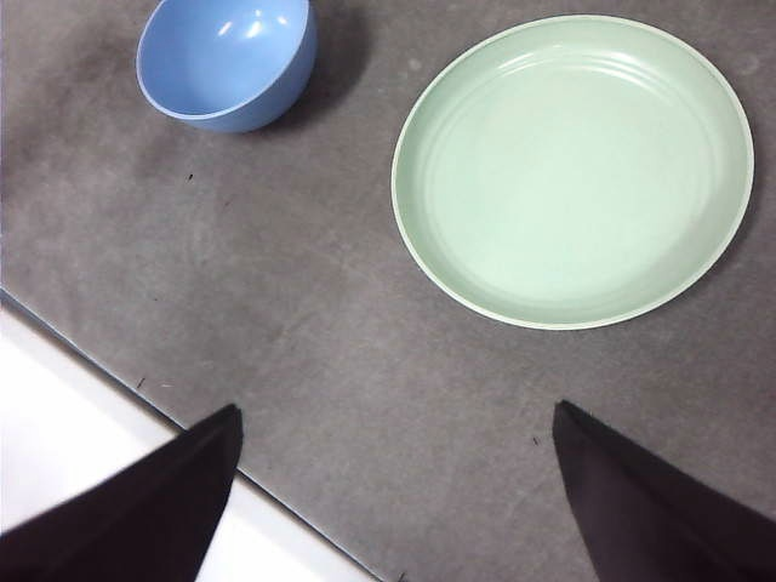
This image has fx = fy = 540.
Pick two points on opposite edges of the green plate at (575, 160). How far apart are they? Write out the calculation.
Physical size: about 20.0 cm
Edges: (393, 172), (752, 172)
Size in the image = 752 - 393 = 359 px
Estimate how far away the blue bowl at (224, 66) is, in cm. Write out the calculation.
Physical size: about 12.7 cm
Edges: (137, 66), (312, 66)
Size in the image = 312 - 137 = 175 px
Distance from the camera = focal length * physical size / size in the image = 540 * 12.7 / 175 = 39.2 cm
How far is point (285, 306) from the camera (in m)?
0.368
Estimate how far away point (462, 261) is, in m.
0.340
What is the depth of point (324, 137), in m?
0.399
